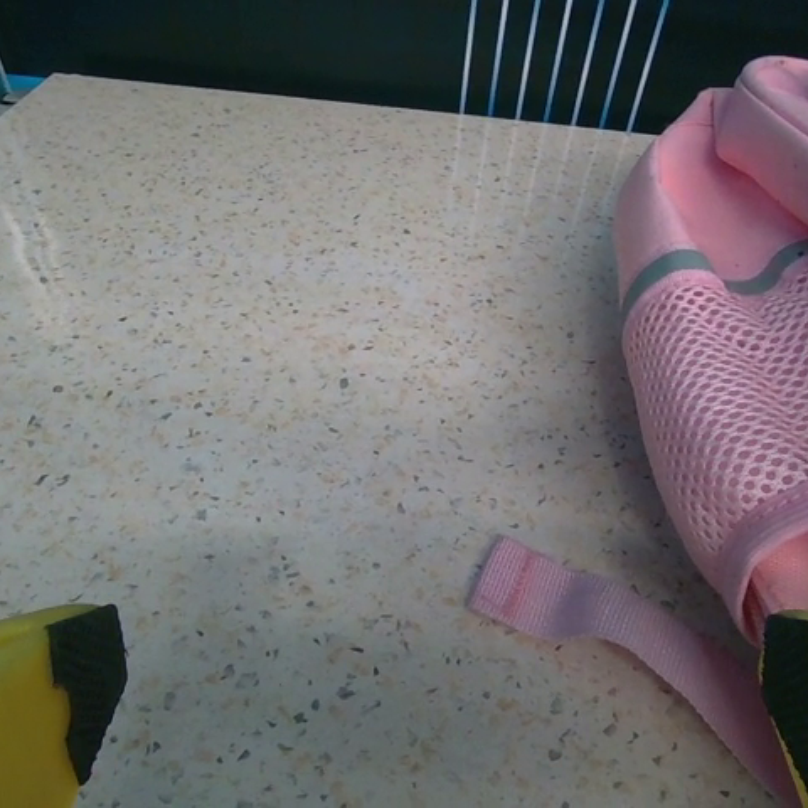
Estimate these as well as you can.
**Question:** How far ahead of the fingertips, in the direction they point, is the side strap? Measure in millimeters. Tell me briefly.
**Answer:** 74mm from the fingertips.

**Question:** gripper has to go right for the side strap? Write 1 for yes and 0 for no.
**Answer:** 1

